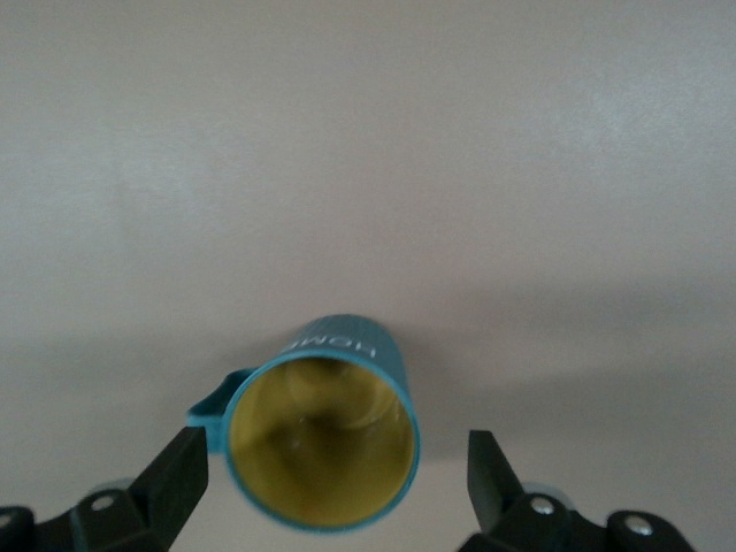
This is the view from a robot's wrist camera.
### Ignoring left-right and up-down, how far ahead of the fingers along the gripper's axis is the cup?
10.4 centimeters

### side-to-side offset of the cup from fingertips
left 2.3 centimeters

